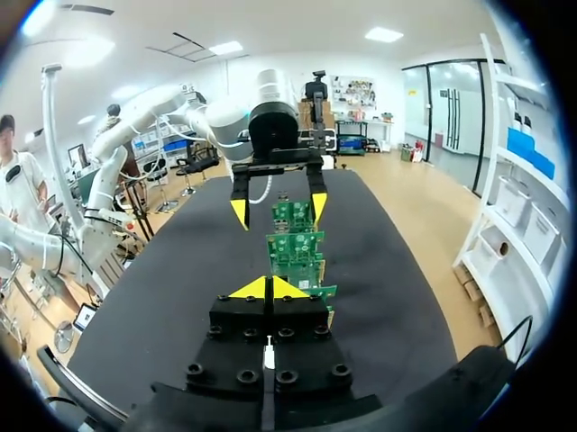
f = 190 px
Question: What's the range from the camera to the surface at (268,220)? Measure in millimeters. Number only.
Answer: 513

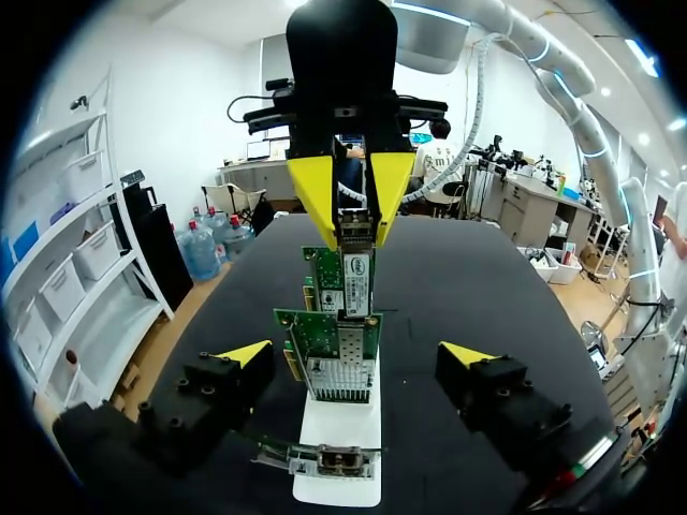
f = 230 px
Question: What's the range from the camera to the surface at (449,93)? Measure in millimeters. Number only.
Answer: 2107

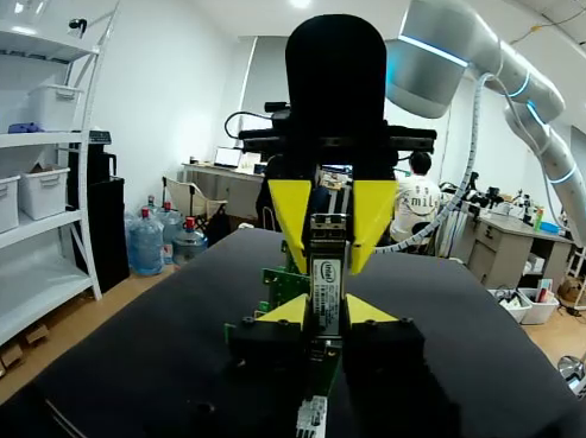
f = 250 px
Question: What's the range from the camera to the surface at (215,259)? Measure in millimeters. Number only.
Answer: 528

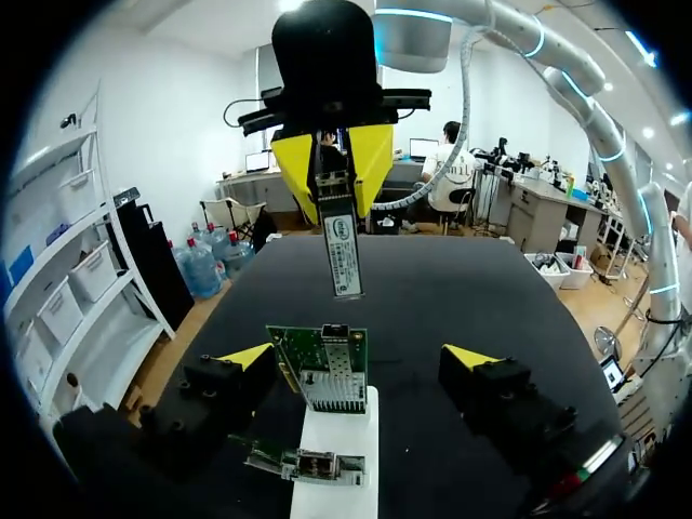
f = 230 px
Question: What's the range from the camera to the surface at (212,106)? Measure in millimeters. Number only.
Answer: 1743

